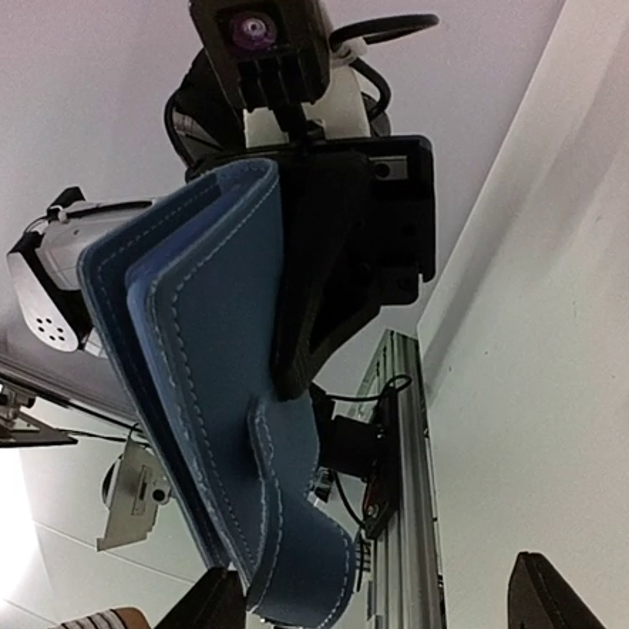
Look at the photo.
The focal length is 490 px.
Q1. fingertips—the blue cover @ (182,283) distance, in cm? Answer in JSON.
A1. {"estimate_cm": 7.1}

